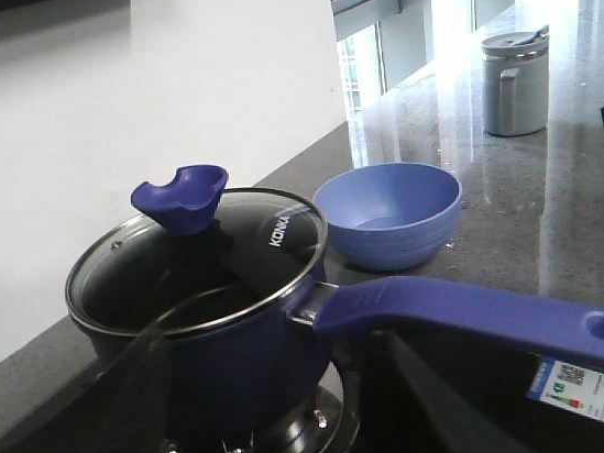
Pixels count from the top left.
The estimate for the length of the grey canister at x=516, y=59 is 5.6 in.
